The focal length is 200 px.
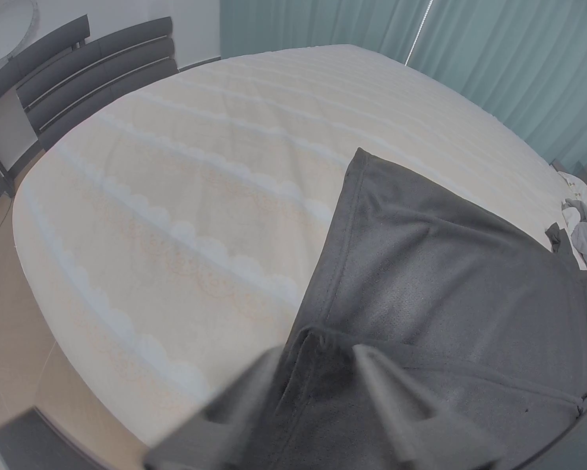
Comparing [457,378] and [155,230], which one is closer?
[457,378]

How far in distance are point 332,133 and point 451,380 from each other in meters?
0.271

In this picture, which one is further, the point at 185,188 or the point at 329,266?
the point at 185,188

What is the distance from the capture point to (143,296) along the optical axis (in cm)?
12.0

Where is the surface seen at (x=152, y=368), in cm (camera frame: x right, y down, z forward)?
(-8.9, 7.9, 9.8)

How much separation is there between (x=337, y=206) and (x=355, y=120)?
0.184 metres

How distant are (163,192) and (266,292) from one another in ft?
0.424

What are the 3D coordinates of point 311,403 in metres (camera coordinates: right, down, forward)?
(0.006, 0.068, 0.068)

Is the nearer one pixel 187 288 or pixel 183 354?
pixel 183 354

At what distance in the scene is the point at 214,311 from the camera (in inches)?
4.78

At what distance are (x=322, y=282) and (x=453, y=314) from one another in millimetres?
109

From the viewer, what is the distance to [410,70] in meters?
0.744

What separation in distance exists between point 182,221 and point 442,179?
29.8 cm

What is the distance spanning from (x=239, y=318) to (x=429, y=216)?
0.617ft

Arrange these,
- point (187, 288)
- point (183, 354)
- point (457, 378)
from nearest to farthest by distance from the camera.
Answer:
point (457, 378) → point (183, 354) → point (187, 288)

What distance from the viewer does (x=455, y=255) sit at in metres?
0.153

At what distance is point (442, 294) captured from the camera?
131 mm

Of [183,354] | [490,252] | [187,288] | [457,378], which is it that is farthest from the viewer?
[490,252]

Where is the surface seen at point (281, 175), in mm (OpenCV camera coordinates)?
(-12, -55, 189)

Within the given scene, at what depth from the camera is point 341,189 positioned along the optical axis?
0.189 m

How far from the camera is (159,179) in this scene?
0.576 ft

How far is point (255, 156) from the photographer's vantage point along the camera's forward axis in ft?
0.663

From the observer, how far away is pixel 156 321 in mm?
113
